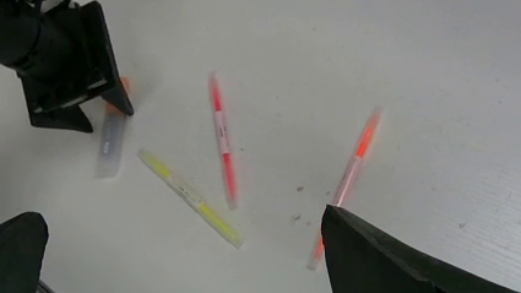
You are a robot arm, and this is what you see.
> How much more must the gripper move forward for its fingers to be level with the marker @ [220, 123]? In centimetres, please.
25.3 centimetres.
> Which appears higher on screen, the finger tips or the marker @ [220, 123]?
The marker @ [220, 123].
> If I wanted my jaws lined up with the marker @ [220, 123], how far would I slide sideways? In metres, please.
Right 0.027 metres.
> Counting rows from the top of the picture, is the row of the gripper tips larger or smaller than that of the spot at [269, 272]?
Smaller.
